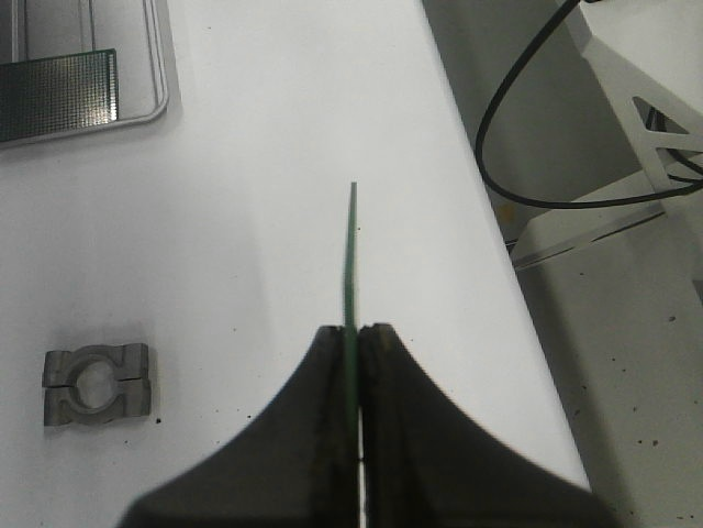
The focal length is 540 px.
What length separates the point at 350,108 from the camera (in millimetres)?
348

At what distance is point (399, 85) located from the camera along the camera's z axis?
1.159ft

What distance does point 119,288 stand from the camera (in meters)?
0.309

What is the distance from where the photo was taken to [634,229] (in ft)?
1.934

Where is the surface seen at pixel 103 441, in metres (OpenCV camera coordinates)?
(-0.129, 0.105, 0.283)

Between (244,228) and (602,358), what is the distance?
504mm

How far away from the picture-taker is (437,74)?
35.5 cm

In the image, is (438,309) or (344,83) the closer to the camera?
(438,309)

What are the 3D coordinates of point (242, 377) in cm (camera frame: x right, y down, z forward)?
(-6.0, 7.5, 29.4)

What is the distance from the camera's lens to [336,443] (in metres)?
0.075

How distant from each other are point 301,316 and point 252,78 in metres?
0.161

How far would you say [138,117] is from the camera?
34.0 cm

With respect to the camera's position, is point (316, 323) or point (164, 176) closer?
point (316, 323)

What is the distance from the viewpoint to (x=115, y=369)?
0.930ft

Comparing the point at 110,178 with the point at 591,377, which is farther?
the point at 591,377

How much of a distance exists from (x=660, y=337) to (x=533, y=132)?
706 mm

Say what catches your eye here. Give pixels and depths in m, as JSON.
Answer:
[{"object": "board", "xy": [352, 253], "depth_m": 0.310}]

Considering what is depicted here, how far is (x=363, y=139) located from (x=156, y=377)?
0.185m
